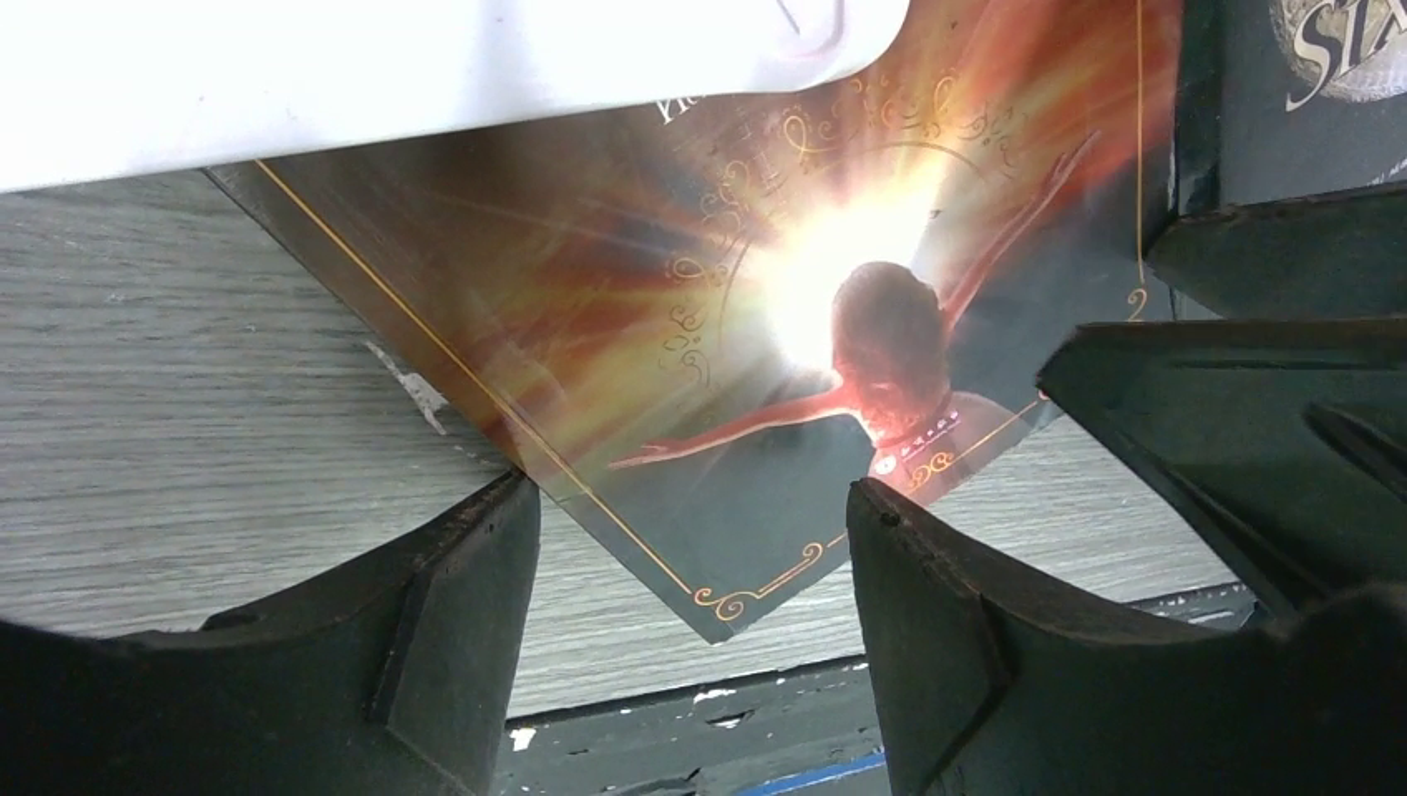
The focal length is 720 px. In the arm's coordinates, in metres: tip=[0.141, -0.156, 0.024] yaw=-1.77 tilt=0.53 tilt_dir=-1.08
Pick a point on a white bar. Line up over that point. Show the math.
White bar: at (415, 68)
Going straight down, the gripper lands at: (683, 477)
Error right in the image ≈ -0.040 m
Error up in the image ≈ 0.084 m
Image right, in the arm's axes = (cos(yaw), sin(yaw)) = (cos(-1.77), sin(-1.77)) = (-0.198, -0.980)
Image up, in the arm's axes = (-sin(yaw), cos(yaw)) = (0.980, -0.198)
Move = error right × image right + error up × image up = -0.040 × (-0.198, -0.980) + 0.084 × (0.980, -0.198) = (0.090, 0.023) m
Goal = tip + move = (0.141, -0.156) + (0.090, 0.023) = (0.231, -0.133) m
Length of the move = √(0.090² + 0.023²) = 0.093 m
Lined up before the move (within 0.02 m)? 0.093 ≥ 0.02, so no
